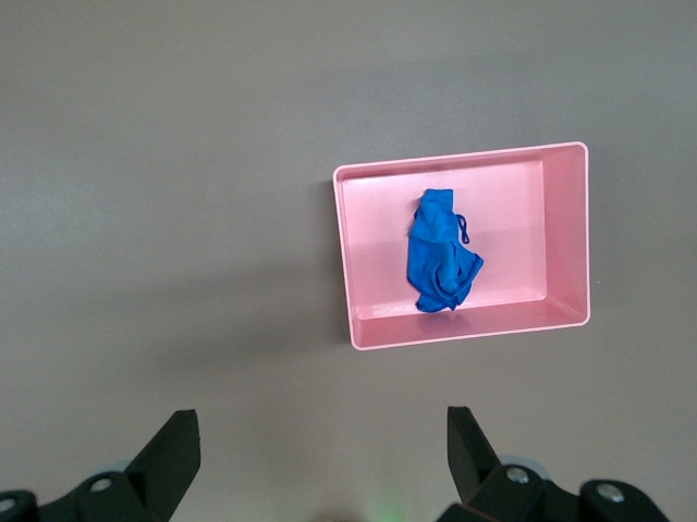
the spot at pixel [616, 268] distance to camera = 65 cm
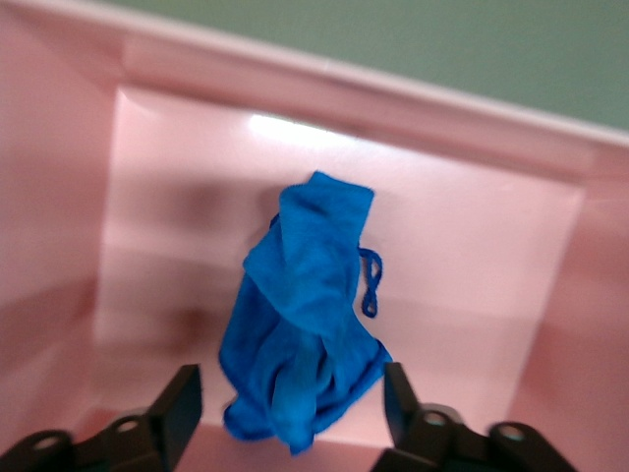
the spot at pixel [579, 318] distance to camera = 24 cm
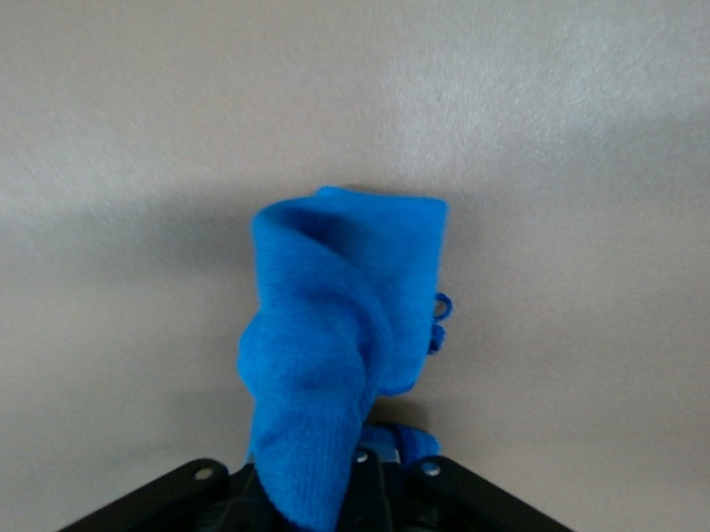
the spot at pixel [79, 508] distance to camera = 17 cm
